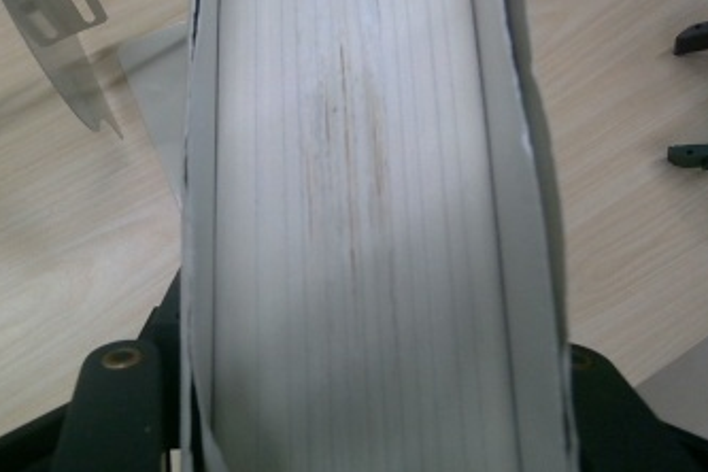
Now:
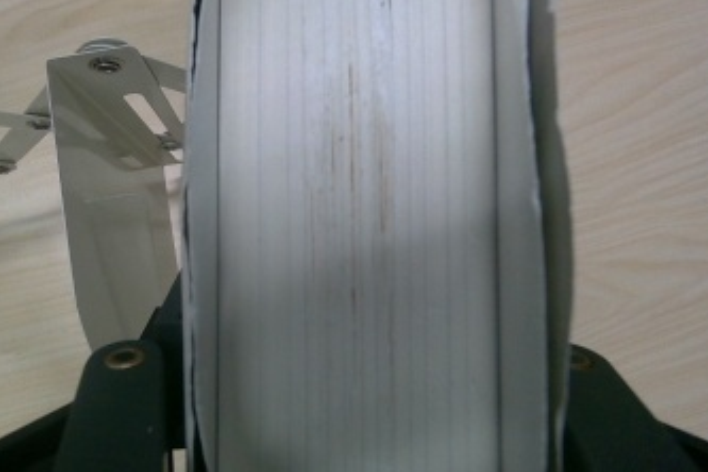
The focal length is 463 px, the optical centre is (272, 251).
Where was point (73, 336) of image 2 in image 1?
[33, 205]
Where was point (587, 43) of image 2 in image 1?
out of view
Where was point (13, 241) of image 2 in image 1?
out of view
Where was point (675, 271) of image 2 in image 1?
[538, 28]
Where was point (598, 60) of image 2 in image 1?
out of view
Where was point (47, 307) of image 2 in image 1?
[4, 185]
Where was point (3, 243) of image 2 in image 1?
out of view
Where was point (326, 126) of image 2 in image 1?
moved
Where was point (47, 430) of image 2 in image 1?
on the gripper
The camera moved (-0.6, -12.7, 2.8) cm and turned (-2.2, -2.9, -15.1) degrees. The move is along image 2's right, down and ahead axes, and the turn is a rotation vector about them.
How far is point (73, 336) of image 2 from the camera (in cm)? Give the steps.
Match in image 1: (33, 205)
Lens distortion: small
Without the rotation = (33, 205) rotated by (2.2, 2.9, 15.1) degrees = (82, 132)
Parallax in y = 132 - 336 = -204 px
Pixels from centre = 132 - 251 = -119 px
Depth = (focal length * move down - pixels from centre * move ahead) / parallax = (463 * (-12.7) - (-119) * 2.8) / (-204) = (-5880.1 - (-333.2)) / (-204) = -5546.9 / (-204) = 27.2 cm
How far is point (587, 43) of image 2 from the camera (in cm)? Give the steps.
Match in image 1: out of view, so can't triangulate
Depth by eye: about 28.7 cm
